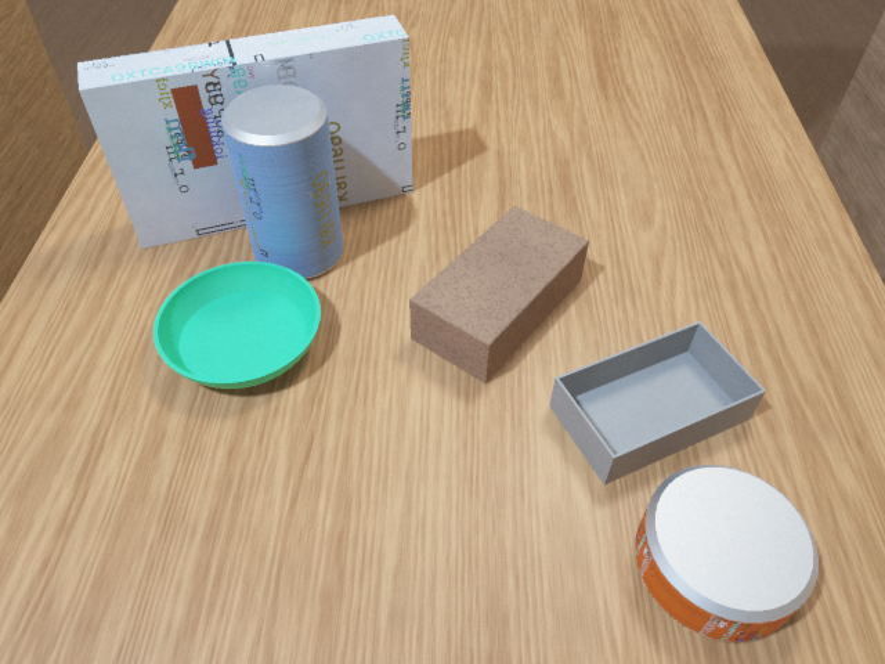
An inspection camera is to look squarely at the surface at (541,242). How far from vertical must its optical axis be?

0 degrees.

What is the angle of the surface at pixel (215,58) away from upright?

90 degrees.

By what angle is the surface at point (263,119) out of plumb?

90 degrees.

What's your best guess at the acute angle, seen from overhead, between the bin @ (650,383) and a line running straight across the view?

26 degrees.

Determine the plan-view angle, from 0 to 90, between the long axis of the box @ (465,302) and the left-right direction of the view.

52 degrees.

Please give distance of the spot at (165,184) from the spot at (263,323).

13 cm.

